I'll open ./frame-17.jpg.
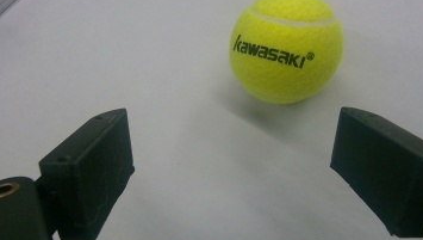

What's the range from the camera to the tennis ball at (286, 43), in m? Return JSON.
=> {"estimate_m": 0.130}
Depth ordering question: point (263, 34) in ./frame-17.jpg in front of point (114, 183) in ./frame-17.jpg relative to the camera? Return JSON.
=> {"estimate": false}
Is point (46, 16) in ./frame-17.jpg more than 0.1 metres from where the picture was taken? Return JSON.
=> {"estimate": true}
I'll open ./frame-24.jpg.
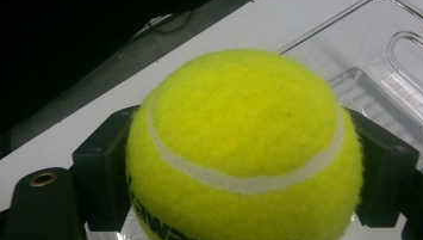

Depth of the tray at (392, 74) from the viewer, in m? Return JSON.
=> {"estimate_m": 0.213}
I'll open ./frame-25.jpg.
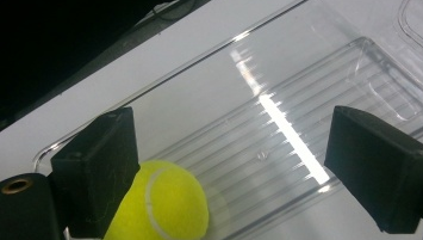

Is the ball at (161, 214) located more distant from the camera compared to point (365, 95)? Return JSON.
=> {"estimate": false}
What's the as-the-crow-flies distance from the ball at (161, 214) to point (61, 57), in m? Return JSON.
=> {"estimate_m": 1.196}
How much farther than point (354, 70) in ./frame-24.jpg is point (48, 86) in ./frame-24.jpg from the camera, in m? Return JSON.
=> {"estimate_m": 0.930}
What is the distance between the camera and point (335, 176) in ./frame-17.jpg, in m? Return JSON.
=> {"estimate_m": 0.152}
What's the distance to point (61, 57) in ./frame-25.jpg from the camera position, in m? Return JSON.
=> {"estimate_m": 1.113}
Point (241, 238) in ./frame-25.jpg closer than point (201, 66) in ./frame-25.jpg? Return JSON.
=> {"estimate": true}
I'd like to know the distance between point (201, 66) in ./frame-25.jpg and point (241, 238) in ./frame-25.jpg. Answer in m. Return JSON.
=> {"estimate_m": 0.156}
